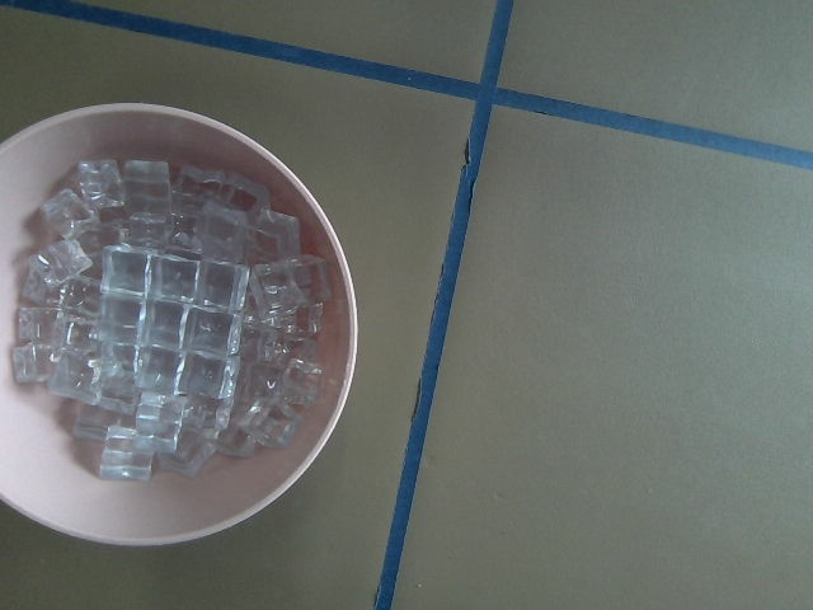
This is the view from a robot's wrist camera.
Compared to 5 centimeters, is the ice @ x=66, y=212 wider? Answer yes or no.
Answer:
no
How far is the ice @ x=66, y=212 to the pink bowl @ x=48, y=482? In centimeters, please. A rough figure will do.
Answer:
14 centimeters
